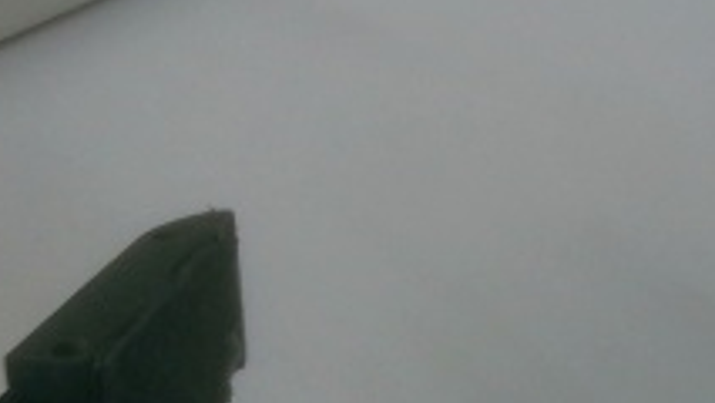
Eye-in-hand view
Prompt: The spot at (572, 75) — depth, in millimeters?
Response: It's about 281 mm away.

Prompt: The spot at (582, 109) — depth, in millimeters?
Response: It's about 268 mm away.

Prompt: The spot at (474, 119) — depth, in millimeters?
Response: It's about 273 mm away.

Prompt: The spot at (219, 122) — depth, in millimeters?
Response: It's about 291 mm away.

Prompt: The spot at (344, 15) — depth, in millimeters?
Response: It's about 327 mm away.

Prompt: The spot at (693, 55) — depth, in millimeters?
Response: It's about 278 mm away.

